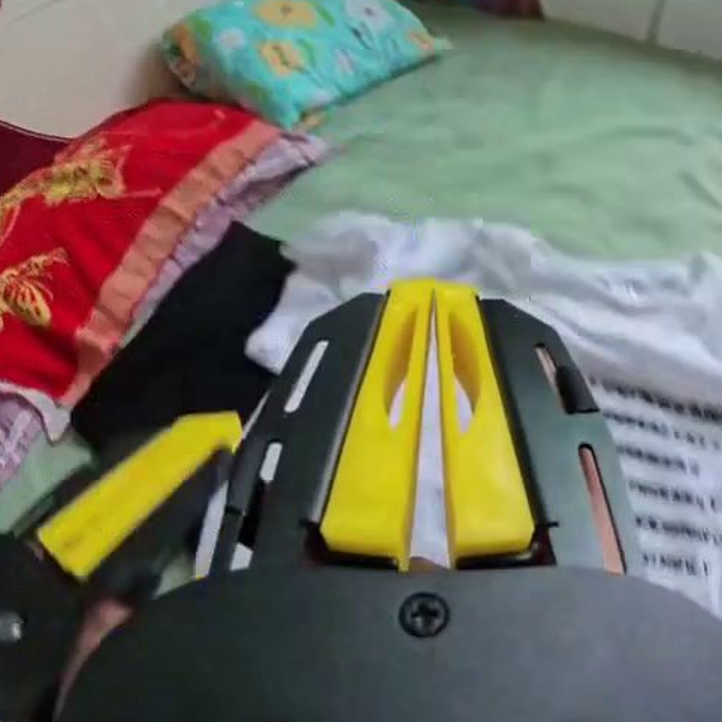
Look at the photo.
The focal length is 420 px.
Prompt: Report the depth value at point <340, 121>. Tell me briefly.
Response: 0.615 metres, roughly.

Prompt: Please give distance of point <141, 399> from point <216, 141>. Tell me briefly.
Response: Approximately 0.346 metres.

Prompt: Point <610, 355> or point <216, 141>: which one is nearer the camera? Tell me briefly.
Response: Point <610, 355>, it seems.

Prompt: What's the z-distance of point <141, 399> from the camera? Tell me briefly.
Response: Approximately 0.366 metres.

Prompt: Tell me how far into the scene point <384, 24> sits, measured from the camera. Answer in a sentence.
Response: It's about 0.651 metres away.

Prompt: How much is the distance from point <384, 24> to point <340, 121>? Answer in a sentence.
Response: It's about 0.277 metres.

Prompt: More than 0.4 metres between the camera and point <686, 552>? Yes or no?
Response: no

